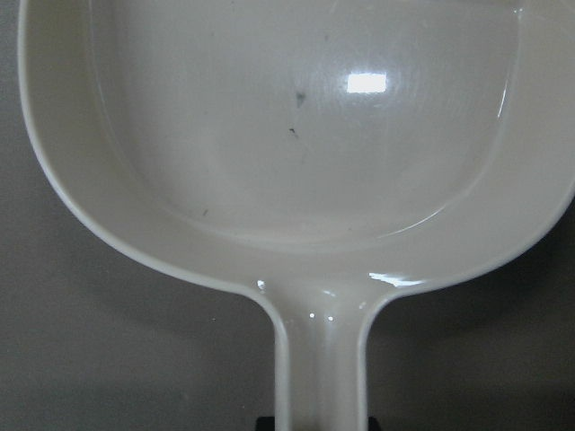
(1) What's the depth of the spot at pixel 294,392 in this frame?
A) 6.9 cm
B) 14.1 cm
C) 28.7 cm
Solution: B)
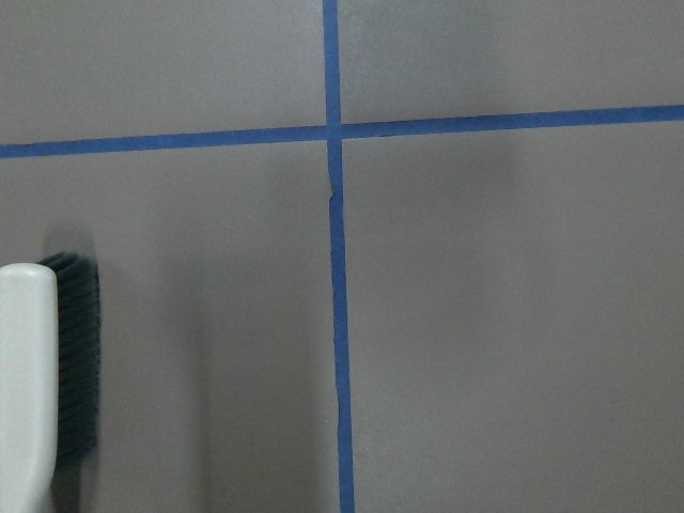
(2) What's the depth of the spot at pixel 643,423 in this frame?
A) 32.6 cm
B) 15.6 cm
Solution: A)
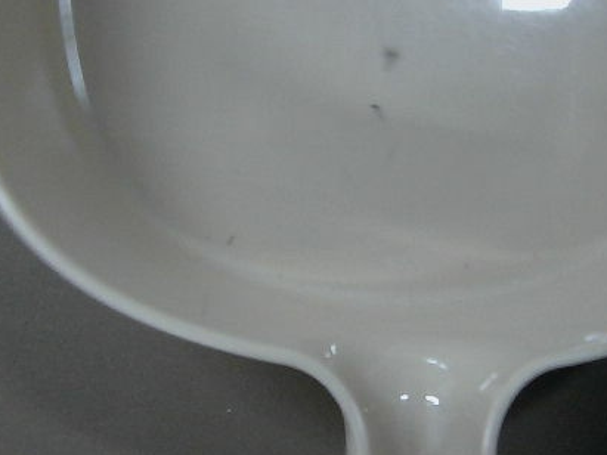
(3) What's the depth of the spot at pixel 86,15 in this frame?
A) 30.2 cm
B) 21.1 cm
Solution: B)
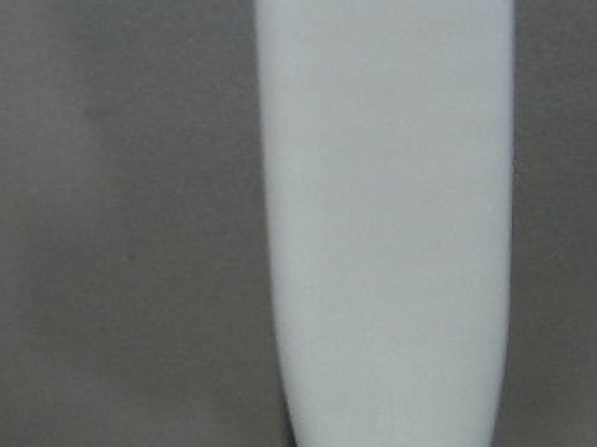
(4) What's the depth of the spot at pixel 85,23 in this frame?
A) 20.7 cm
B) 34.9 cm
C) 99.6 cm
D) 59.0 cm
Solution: A)
